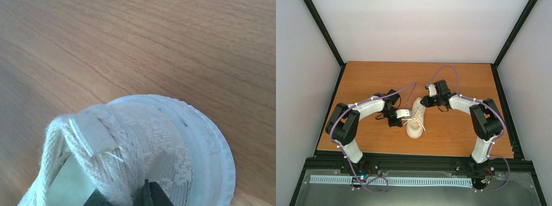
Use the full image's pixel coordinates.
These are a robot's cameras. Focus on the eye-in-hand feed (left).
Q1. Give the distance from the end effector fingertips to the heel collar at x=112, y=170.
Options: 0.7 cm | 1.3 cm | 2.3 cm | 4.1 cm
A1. 2.3 cm

